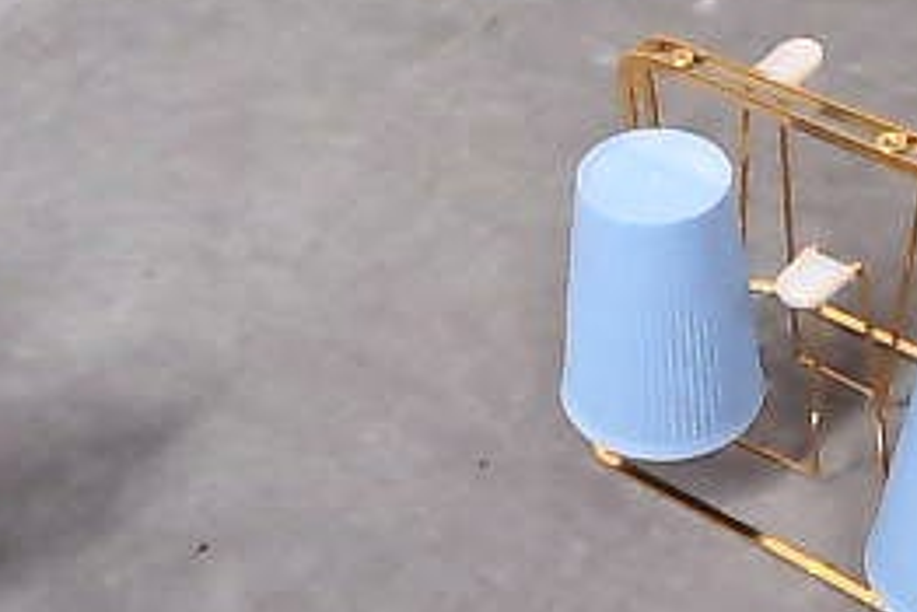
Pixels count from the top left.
the light blue cup at x=663, y=351 actual length = 4.7 in
grip width for the light blue cup at x=663, y=351 = 2.5 in
viewer distance to the light blue cup at x=663, y=351 = 21.6 in
